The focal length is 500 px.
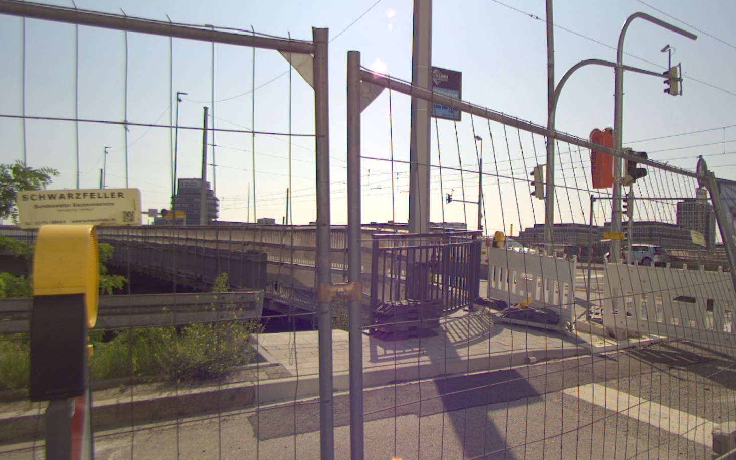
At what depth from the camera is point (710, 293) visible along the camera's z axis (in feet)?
20.1

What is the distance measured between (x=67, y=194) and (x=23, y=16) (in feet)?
1.60

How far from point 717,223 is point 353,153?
353 centimetres

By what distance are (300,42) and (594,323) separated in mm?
7081

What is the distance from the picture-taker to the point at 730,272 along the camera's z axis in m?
3.62

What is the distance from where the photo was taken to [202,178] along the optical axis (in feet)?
119

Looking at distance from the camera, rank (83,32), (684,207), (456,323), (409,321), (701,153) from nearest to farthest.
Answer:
(83,32), (684,207), (409,321), (456,323), (701,153)

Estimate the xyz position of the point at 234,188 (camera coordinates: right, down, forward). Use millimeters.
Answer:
(-328, -98, 1256)

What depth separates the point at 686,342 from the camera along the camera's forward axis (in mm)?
6688

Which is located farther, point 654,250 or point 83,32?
point 654,250

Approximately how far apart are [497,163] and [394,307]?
4546mm

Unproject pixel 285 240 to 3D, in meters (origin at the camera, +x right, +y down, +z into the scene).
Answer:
(-2.39, 0.30, 14.68)

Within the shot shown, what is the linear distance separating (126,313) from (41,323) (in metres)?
0.70

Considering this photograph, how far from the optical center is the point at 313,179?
59.7 inches

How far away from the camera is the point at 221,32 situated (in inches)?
49.1

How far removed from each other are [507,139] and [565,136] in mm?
452

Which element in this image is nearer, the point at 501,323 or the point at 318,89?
the point at 318,89

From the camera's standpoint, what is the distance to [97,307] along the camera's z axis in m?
5.15

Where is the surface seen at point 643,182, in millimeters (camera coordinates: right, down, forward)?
(1635, -271, 2883)

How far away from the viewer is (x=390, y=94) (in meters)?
1.69

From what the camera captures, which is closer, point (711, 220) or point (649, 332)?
point (711, 220)

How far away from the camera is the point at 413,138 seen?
9.14 meters

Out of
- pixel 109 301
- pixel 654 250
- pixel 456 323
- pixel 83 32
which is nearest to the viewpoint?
pixel 83 32
